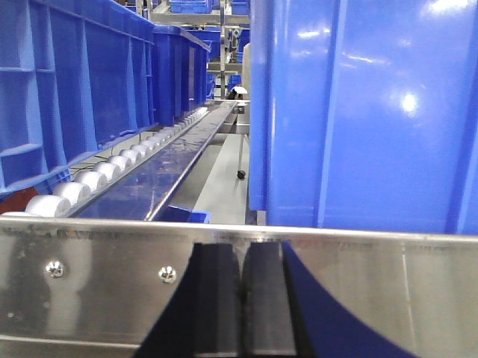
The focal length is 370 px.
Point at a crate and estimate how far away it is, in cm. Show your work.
Pixel: (180, 54)
Endpoints: (177, 119), (182, 29)
Apparent size = sqrt((182 - 177)^2 + (119 - 29)^2) = 90 px
Real size ≈ 16.5 cm
Depth = focal length * real size / apparent size = 370 * 16.5 / 90 = 67.8 cm
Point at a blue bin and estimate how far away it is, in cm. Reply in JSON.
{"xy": [369, 149], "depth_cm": 19.9}
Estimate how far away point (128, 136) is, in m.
0.491
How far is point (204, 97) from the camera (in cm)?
107.9
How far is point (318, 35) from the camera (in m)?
0.187
